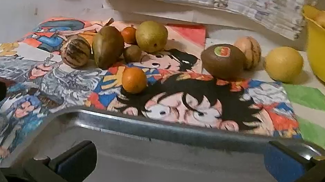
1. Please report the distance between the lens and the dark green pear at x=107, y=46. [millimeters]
Maybe 377 millimeters.
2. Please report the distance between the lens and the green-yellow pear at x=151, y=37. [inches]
Approximately 16.4 inches.
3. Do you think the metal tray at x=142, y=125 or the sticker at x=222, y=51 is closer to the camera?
The closer one is the metal tray.
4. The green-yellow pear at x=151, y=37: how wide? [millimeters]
Approximately 55 millimeters.
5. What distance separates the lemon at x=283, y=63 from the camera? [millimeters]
I'd say 364 millimeters.
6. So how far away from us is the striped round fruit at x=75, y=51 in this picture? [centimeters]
Somewhere near 35.7 centimeters.
